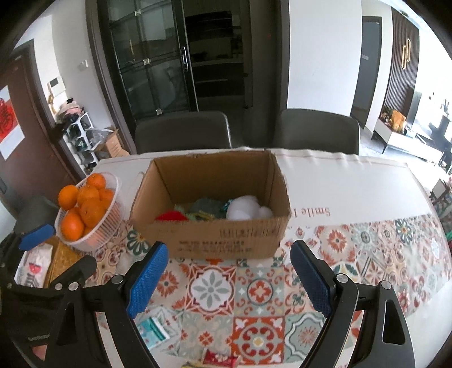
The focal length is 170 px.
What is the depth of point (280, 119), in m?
0.55
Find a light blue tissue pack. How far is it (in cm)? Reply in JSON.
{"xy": [152, 330], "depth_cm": 21.6}
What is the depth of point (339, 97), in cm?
102.7
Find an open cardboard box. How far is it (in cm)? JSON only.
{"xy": [226, 235], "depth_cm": 24.4}
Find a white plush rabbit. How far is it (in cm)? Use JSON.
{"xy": [247, 209], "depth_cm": 29.5}
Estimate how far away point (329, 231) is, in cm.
34.8
